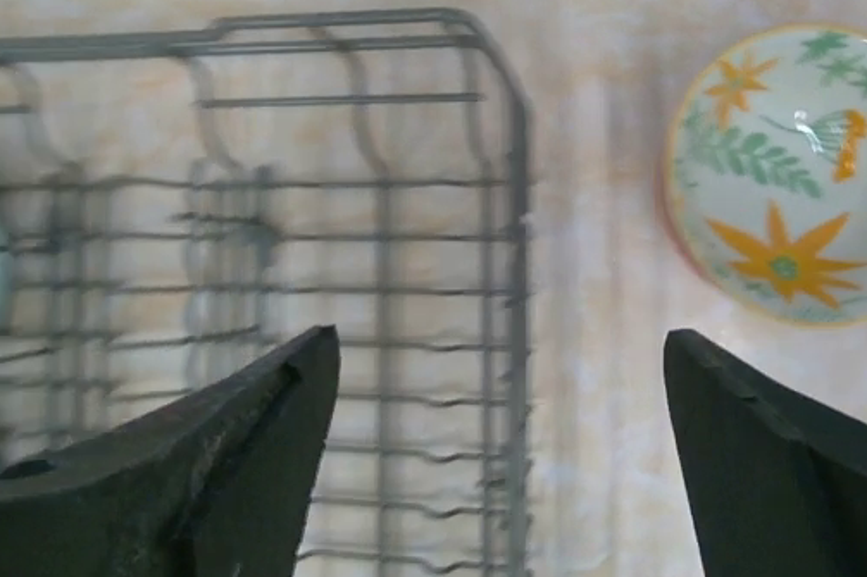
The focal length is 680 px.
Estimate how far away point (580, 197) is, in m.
0.360
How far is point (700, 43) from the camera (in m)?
0.353
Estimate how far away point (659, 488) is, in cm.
35.3
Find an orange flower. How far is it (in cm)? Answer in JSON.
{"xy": [792, 266], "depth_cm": 29.3}
